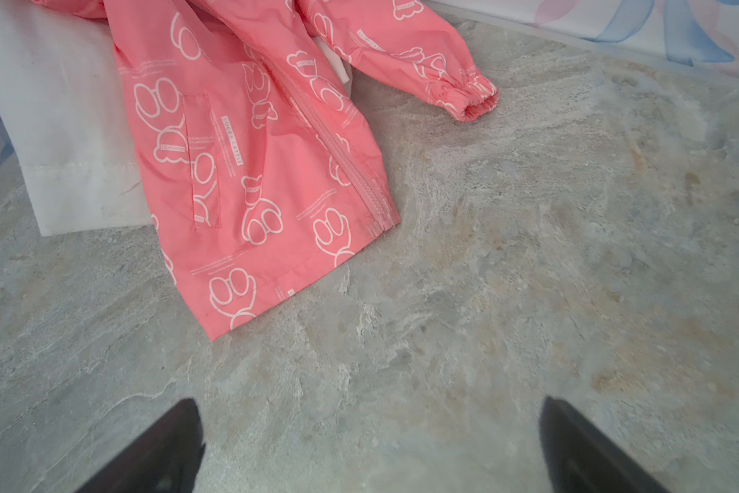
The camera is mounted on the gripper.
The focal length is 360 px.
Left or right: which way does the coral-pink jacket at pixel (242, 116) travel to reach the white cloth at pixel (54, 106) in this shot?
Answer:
left
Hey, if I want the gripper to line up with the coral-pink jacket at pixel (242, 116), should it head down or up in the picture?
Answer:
up
